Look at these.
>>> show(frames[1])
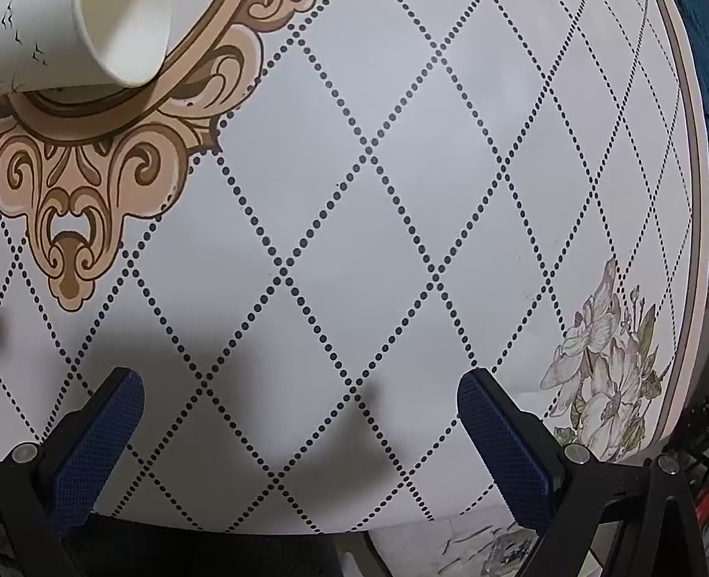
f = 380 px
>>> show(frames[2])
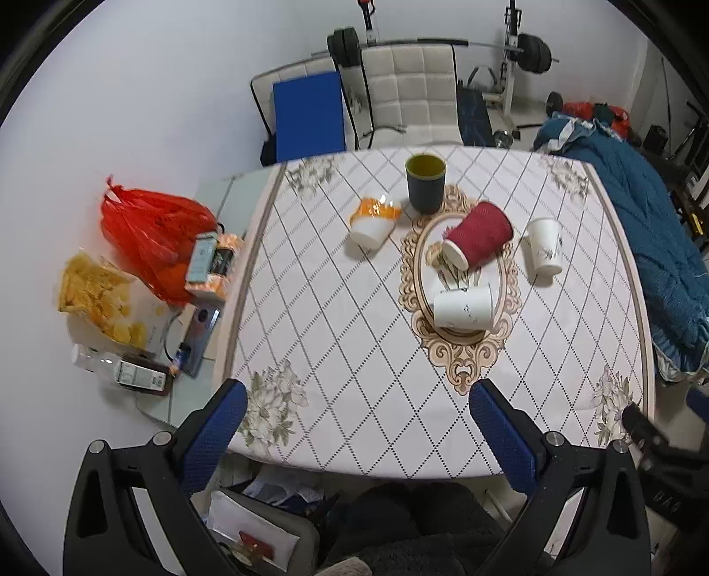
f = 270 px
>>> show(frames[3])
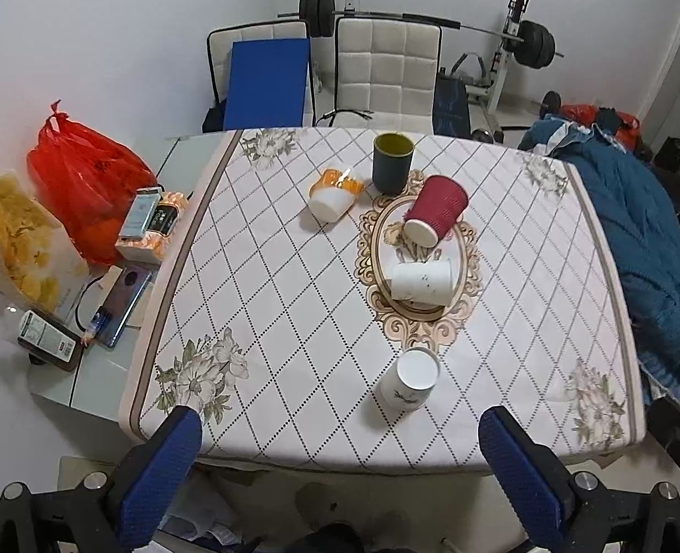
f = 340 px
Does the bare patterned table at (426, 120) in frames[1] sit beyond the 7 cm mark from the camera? Yes.
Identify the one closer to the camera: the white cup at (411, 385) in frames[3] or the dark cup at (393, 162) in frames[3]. The white cup.
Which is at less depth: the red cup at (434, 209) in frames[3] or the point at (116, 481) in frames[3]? The point at (116, 481) in frames[3].
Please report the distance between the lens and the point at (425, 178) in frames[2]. 41.1 cm.
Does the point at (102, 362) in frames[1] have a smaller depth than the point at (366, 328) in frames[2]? Yes.
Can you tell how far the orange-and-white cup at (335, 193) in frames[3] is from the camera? 56.0 cm.
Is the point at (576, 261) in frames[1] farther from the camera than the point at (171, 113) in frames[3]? No.
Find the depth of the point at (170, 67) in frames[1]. 13.4 cm.
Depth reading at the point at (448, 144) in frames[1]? 16.4 cm.
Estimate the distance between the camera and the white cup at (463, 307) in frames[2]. 36.7 cm.
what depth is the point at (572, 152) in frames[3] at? 140.1 cm.
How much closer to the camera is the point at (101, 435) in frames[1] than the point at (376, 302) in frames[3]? 44.8 cm.
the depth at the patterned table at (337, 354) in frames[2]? 44.2 cm.
